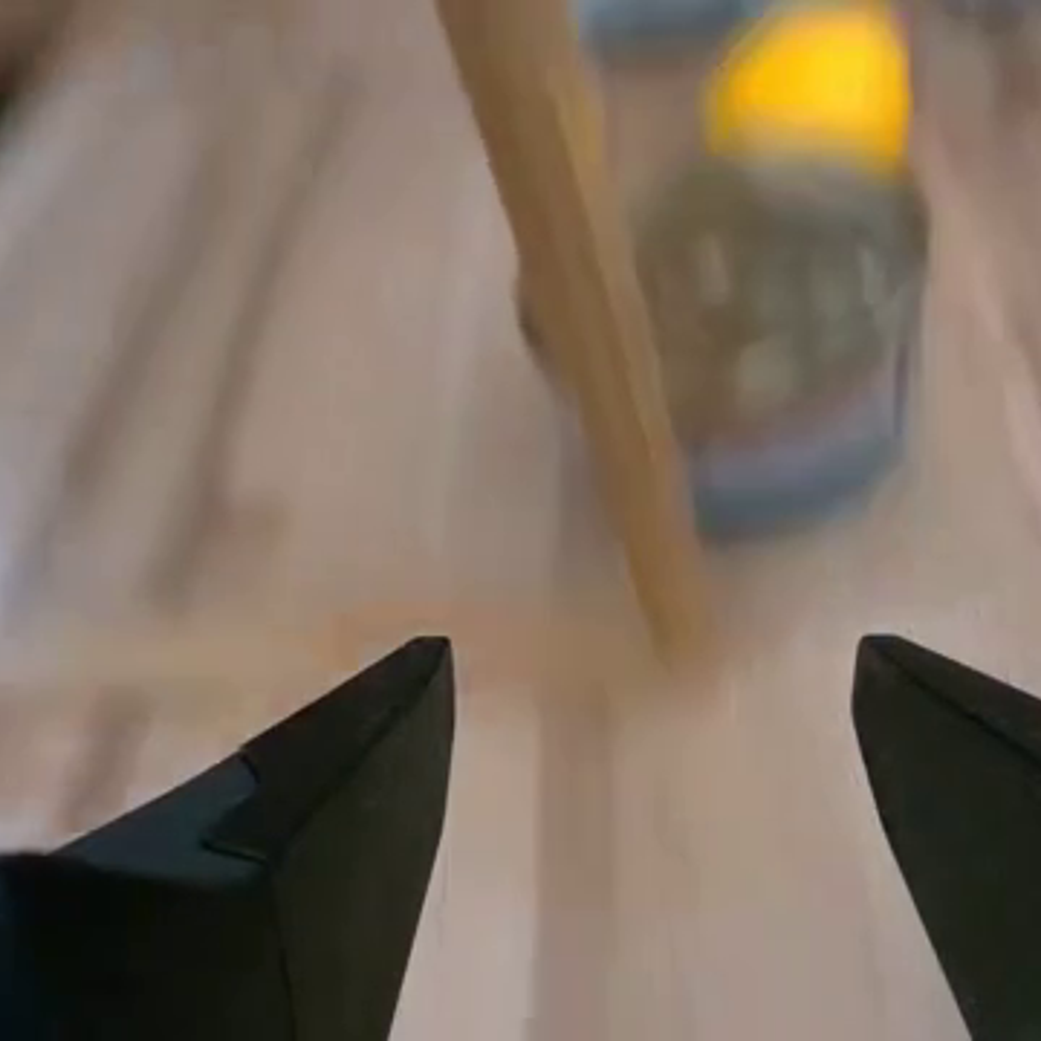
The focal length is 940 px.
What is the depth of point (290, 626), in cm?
23.8
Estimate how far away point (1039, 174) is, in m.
0.264
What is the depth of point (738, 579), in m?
0.210
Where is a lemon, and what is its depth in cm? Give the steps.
Location: (811, 82)
Edge pixels: (709, 88), (909, 88)
Size in pixels = 909 - 709 = 200 px
Physical size ≈ 5.5 cm
Distance from the camera = focal length * physical size / size in pixels = 940 * 5.5 / 200 = 25.9 cm
